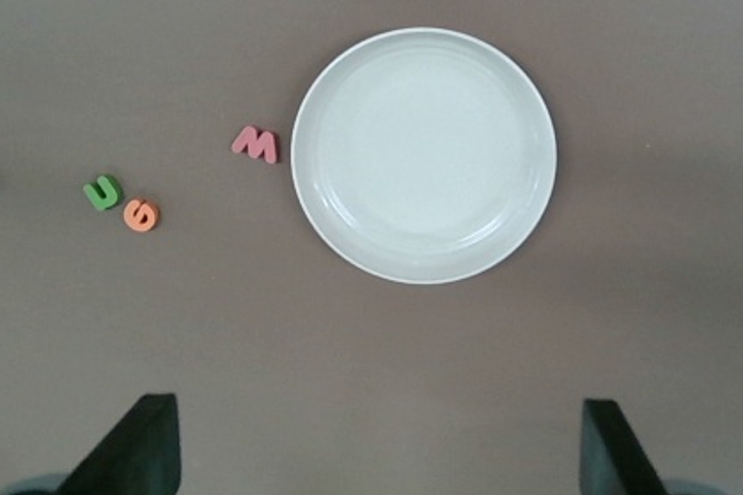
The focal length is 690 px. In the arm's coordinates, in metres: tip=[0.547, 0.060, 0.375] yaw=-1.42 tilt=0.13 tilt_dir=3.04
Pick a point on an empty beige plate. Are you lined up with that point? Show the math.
Empty beige plate: pixel (426, 155)
Where the gripper would land: (428, 124)
Gap right in the picture ≈ -0.002 m
Gap up in the picture ≈ -0.024 m
Picture right, in the arm's axes = (cos(yaw), sin(yaw)) = (cos(-1.42), sin(-1.42)) = (0.150, -0.989)
Picture up, in the arm's axes = (-sin(yaw), cos(yaw)) = (0.989, 0.150)
Move = gap right × picture right + gap up × picture up = -0.002 × (0.150, -0.989) + (-0.024) × (0.989, 0.150) = (-0.024, -0.002) m
Goal = tip + move = (0.547, 0.060) + (-0.024, -0.002) = (0.523, 0.058) m
Length of the move = √((-0.024)² + (-0.002)²) = 0.024 m
Lined up (within 0.02 m)? 0.024 ≥ 0.02, so no
